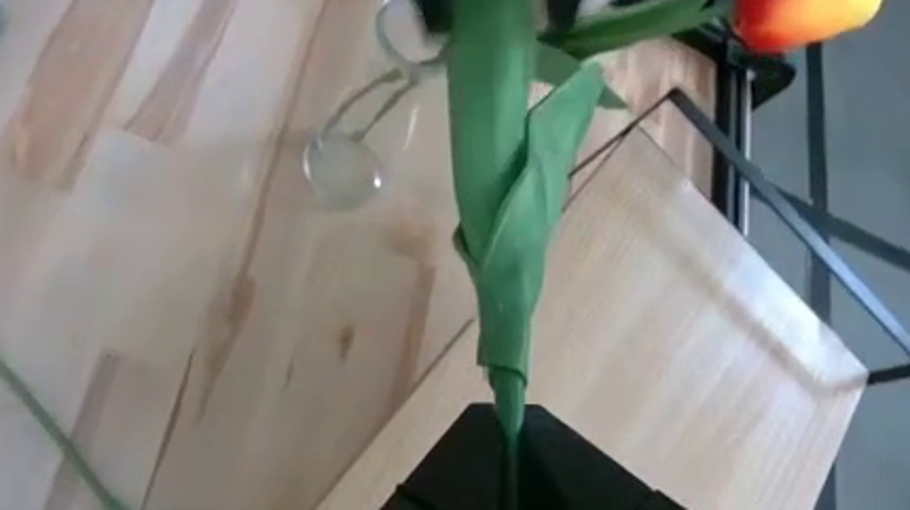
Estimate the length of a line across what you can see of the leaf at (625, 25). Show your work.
Real size ≈ 5.8 cm
Edge pixels: (552, 45), (708, 3)
Apparent size = √((708 − 552)² + (45 − 3)²) = 162 px
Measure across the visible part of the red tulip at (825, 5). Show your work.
Real size ≈ 4.7 cm
Edge pixels: (737, 5), (879, 5)
Apparent size = 879 − 737 = 142 px
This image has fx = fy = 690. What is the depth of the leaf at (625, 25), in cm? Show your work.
Distance from the camera = focal length × real size ÷ apparent size = 690 × 5.8 ÷ 162 = 24.7 cm
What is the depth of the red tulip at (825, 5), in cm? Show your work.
Distance from the camera = focal length × real size ÷ apparent size = 690 × 4.7 ÷ 142 = 22.8 cm
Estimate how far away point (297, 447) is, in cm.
39.9
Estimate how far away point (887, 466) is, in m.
2.02
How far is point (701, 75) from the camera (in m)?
0.62
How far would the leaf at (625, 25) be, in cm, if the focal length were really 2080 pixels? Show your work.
Distance from the camera = focal length × real size ÷ apparent size = 2080 × 5.8 ÷ 162 = 74.5 cm
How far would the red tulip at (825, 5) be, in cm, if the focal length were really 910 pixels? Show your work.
Distance from the camera = focal length × real size ÷ apparent size = 910 × 4.7 ÷ 142 = 30.1 cm
